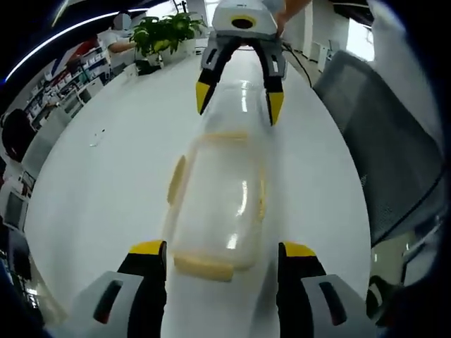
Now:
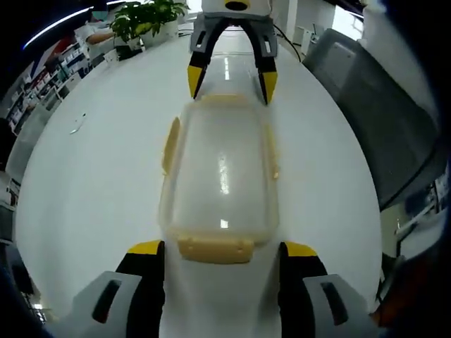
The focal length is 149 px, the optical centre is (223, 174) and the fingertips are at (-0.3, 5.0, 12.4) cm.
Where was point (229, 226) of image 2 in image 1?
[220, 249]
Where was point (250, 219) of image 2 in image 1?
[238, 246]
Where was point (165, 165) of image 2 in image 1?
[170, 199]
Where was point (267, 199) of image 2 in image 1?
[253, 230]
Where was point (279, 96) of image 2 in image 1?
[285, 117]
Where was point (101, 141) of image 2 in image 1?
[119, 159]
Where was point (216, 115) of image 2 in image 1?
[220, 150]
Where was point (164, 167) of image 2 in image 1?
[169, 201]
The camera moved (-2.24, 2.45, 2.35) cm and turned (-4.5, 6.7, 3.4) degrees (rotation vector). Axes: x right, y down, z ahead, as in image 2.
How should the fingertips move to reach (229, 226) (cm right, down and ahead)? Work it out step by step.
Same point in image 1: (220, 249)
Lens distortion: small
With the camera's turn undone = (220, 249) rotated by (4.5, -6.7, -3.4) degrees = (207, 236)
Disparity in x = 207 - 229 = -22 px
Pixels from centre = 207 - 223 = -16 px
Depth = (focal length · move right - pixels from centre · move ahead) / disparity = (149 · (-2.24) - (-16) · 2.35) / (-22) = (-333.76 - (-37.6)) / (-22) = -296.16 / (-22) = 13.5 cm
Right of the camera ≈ 0.6 cm
Down from the camera ≈ 4.9 cm
From the fingertips = (right, down, depth) - fingertips = (0.6, 4.9, 13.5) - (-0.3, 5.0, 12.4) = (0.9, -0.1, 1.1) cm
If I closed now, would that point be between the fingertips? maybe
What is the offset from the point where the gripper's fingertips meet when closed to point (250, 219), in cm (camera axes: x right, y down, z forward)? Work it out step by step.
Same point in image 1: (238, 246)
Lens distortion: small
With the camera's turn undone = (238, 246) rotated by (4.5, -6.7, -3.4) degrees = (224, 231)
Disparity in x = 224 - 250 = -26 px
Pixels from centre = 224 - 223 = 1 px
Depth = (focal length · move right - pixels from centre · move ahead) / disparity = (149 · (-2.24) - 1 · 2.35) / (-26) = (-333.76 - 2.35) / (-26) = -336.11 / (-26) = 12.9 cm
Right of the camera ≈ 2.5 cm
Down from the camera ≈ 4.1 cm
From the fingertips = (right, down, depth) - fingertips = (2.5, 4.1, 12.9) - (-0.3, 5.0, 12.4) = (2.8, -0.9, 0.5) cm
If I closed now, would that point be between the fingertips? maybe
